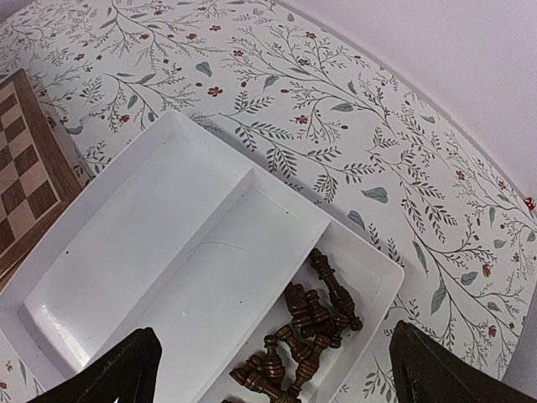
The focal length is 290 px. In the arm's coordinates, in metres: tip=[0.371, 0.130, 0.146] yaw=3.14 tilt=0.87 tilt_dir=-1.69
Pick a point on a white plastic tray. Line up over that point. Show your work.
White plastic tray: pixel (185, 241)
Where the gripper would land: (252, 333)
Offset right in the picture ≈ -0.056 m
Offset up in the picture ≈ 0.077 m
Picture right, in the arm's axes = (cos(yaw), sin(yaw)) = (cos(3.14), sin(3.14)) = (-1.000, 0.002)
Picture up, in the arm's axes = (-sin(yaw), cos(yaw)) = (-0.002, -1.000)
Move = offset right · picture right + offset up · picture up = -0.056 · (-1.000, 0.002) + 0.077 · (-0.002, -1.000) = (0.056, -0.077) m
Target = tip + move = (0.371, 0.130) + (0.056, -0.077) = (0.427, 0.053) m
Length of the move = √(0.056² + (-0.077)²) = 0.095 m
Lined up already (within 0.02 m)? 0.095 ≥ 0.02, so no
